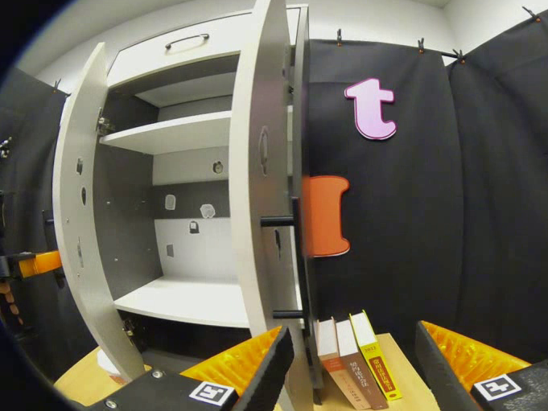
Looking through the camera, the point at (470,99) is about 14.9in away.
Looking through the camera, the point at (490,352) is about 2.4in away.
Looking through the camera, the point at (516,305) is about 10.4in away.
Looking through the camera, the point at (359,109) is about 16.8in away.
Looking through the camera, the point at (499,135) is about 12.5in away.
